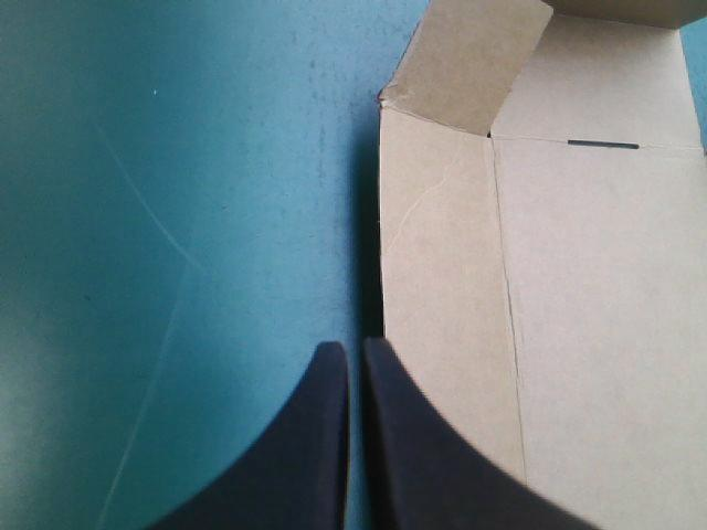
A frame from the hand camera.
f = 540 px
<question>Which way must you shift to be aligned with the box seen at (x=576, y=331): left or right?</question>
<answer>Right, I think.</answer>
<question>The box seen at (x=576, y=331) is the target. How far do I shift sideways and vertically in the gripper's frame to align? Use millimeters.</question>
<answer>Shift 147 millimeters to the right and 111 millimeters down.</answer>
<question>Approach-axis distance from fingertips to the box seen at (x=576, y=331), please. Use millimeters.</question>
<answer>Estimated 208 millimeters.</answer>
